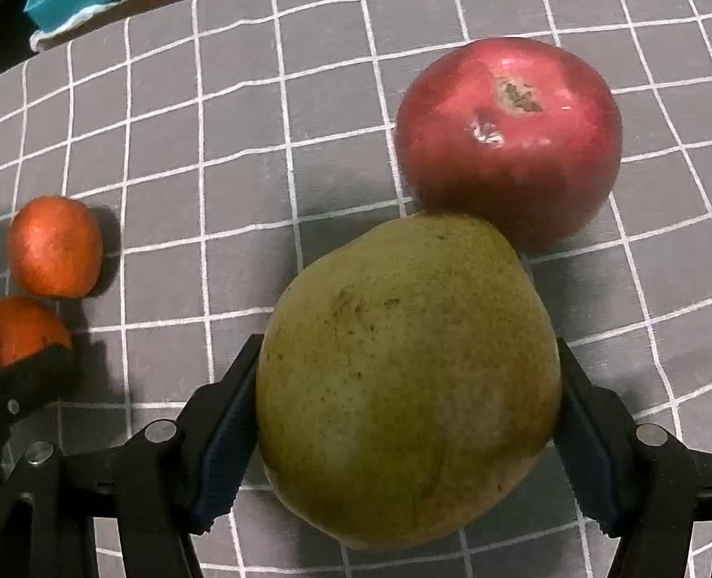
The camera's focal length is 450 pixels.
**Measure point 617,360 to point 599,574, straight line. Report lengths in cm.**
8.0 centimeters

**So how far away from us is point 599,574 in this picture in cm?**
11.7 centimeters

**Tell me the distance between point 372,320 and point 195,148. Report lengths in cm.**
14.0 centimeters

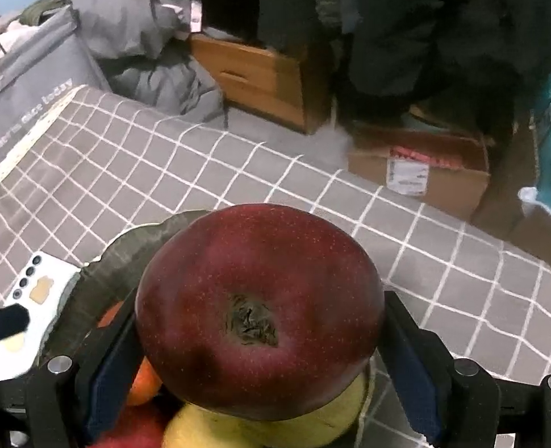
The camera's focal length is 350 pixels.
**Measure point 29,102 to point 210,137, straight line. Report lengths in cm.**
30.9 centimeters

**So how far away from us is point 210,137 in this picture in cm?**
34.5 centimeters

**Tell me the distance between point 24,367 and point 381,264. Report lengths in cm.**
32.8 centimeters

